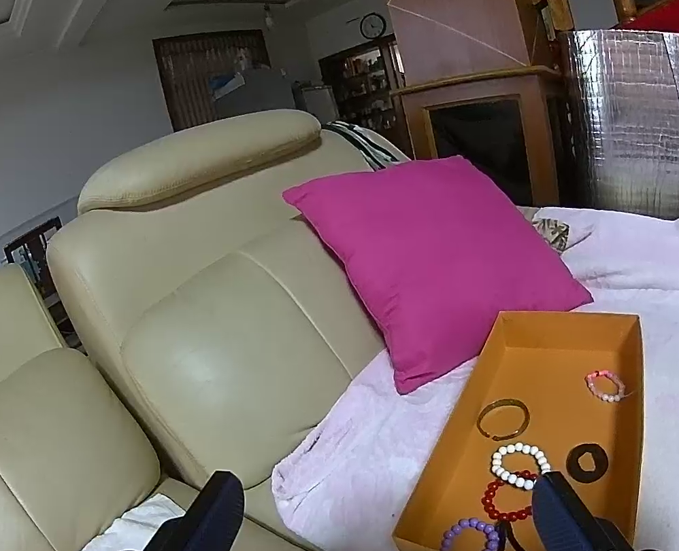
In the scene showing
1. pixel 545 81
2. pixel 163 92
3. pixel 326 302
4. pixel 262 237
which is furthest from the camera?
pixel 163 92

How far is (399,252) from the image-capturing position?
0.599 m

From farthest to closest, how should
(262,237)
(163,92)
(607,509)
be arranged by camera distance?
(163,92)
(262,237)
(607,509)

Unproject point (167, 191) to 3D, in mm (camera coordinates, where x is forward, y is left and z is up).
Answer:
(657, 289, 152)

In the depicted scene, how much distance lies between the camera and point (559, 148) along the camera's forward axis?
3.489 feet

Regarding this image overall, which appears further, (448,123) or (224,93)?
(224,93)

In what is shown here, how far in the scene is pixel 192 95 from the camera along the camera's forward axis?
4.230 metres

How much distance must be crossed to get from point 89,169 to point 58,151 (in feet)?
1.293

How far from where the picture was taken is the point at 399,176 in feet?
2.256

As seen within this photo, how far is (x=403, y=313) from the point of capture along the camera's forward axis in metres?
0.569

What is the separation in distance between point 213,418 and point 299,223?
360 millimetres

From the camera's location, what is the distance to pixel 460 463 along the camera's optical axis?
1.340ft

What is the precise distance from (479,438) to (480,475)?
5.7 centimetres

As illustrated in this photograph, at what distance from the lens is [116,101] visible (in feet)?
11.630

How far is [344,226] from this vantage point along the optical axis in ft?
2.084

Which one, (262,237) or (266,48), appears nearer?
(262,237)

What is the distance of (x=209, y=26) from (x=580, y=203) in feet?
15.595

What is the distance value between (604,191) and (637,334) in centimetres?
89.4

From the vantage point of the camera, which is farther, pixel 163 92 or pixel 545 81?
pixel 163 92

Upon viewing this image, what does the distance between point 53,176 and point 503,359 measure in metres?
3.995

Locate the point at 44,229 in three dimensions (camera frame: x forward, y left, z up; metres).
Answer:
(1.838, 1.578, 0.336)

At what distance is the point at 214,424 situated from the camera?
51.4cm

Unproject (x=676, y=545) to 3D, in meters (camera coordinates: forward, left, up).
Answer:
(0.216, -0.295, -0.219)
